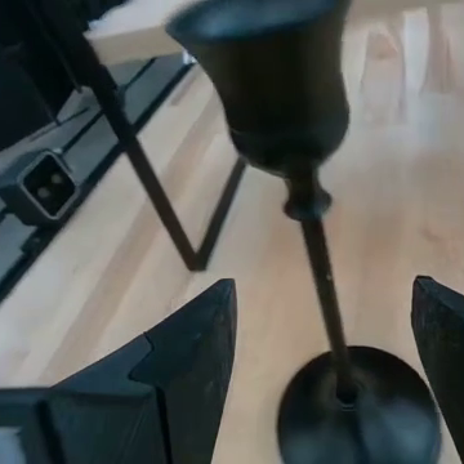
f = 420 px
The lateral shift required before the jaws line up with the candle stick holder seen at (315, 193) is 0.6 centimeters left.
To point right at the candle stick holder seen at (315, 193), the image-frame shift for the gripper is up.
